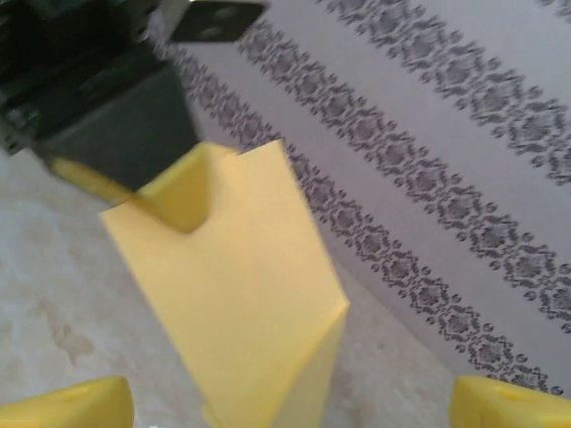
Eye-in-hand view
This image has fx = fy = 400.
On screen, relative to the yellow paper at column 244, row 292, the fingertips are lower.
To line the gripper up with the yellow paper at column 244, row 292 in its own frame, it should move 2.2 centimeters left and 3.1 centimeters down.
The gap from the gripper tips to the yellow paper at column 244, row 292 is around 10.1 centimeters.
